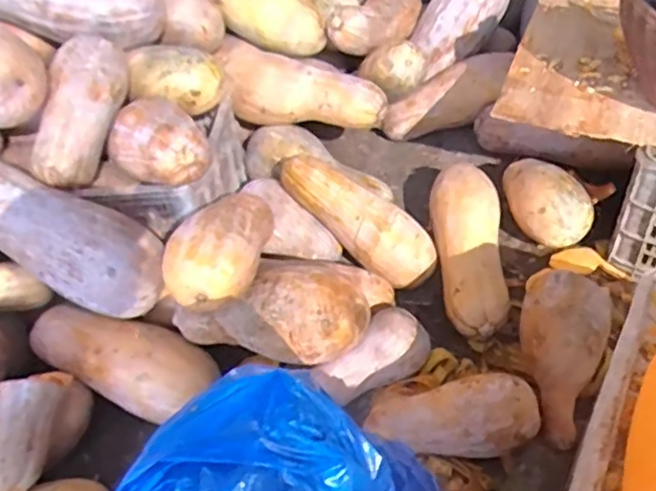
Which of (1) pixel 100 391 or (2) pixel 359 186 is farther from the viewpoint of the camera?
(2) pixel 359 186

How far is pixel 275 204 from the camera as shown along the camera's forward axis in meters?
1.169

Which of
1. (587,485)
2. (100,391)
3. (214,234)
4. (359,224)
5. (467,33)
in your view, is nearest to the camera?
(587,485)

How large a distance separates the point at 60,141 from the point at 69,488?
51.7cm

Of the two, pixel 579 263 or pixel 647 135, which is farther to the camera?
pixel 579 263

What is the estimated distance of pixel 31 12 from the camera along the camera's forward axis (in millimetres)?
1087

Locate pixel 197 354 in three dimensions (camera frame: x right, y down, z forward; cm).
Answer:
(-20.5, 17.2, 99.4)

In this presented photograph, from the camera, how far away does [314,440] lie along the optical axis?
1.529 feet

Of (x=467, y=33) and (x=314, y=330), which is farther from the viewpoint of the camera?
(x=467, y=33)

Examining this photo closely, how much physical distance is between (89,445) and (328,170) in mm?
602

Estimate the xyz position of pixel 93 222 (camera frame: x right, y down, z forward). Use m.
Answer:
(-0.349, -0.035, 0.936)

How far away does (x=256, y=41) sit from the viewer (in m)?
1.330

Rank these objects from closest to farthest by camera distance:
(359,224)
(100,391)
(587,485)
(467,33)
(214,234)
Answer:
(587,485) < (214,234) < (100,391) < (359,224) < (467,33)

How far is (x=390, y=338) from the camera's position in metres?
0.971

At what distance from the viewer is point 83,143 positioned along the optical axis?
1021 millimetres

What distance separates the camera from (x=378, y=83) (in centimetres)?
124.9

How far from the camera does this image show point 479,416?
2.827 ft

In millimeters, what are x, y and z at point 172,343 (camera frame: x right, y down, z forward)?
(-241, 151, 980)

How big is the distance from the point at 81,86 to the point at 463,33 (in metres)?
0.858

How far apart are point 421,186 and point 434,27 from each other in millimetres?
395

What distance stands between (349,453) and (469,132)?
105.4 cm

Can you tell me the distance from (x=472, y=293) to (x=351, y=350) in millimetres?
221

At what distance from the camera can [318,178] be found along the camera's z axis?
1132 mm
